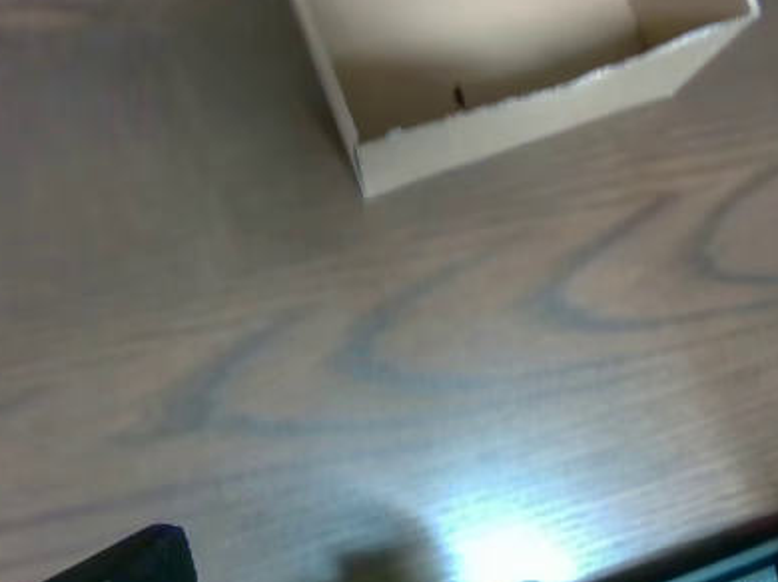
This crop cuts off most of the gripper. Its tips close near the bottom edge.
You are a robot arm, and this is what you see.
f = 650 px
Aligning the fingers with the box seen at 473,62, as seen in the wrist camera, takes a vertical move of 0.049m up.
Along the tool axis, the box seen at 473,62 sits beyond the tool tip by 0.327m.
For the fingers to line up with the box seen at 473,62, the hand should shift 0.006m to the left.
